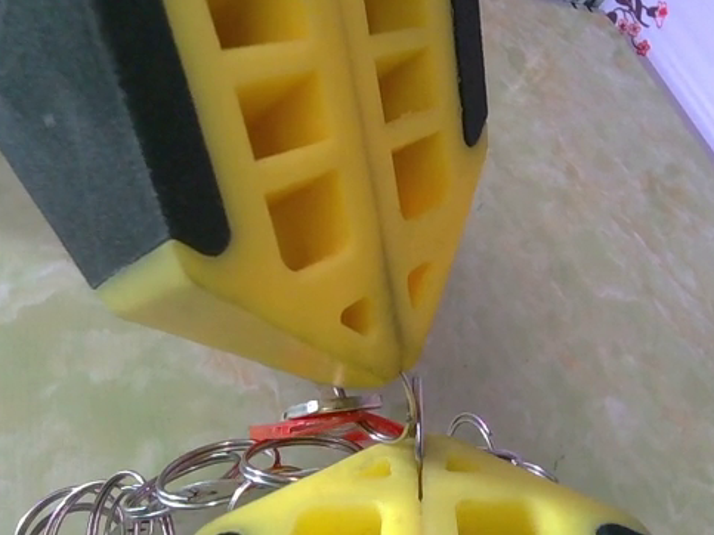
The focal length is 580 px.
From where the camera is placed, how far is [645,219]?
0.505 meters

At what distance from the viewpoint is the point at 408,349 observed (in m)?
0.082

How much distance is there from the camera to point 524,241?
1.429 ft

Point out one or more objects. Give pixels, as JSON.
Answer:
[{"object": "thin silvery wire keyring", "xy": [414, 405]}, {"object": "small red key tag", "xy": [318, 430]}]

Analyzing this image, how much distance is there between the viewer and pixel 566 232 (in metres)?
0.458

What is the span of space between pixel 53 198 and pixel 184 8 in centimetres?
3.9

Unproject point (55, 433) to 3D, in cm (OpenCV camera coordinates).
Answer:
(-13.3, 7.4, 27.0)

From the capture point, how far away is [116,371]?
29.2 centimetres

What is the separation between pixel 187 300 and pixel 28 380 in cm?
25.5

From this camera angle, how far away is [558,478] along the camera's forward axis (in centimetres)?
33.8

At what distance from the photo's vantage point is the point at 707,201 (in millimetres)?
559

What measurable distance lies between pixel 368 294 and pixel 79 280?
276 millimetres

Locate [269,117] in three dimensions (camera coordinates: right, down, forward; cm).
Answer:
(-1.0, -1.7, 6.6)

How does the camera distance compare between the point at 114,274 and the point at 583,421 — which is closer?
the point at 114,274

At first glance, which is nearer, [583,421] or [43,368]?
[43,368]

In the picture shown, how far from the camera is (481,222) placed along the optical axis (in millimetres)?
431

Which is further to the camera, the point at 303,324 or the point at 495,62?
the point at 495,62
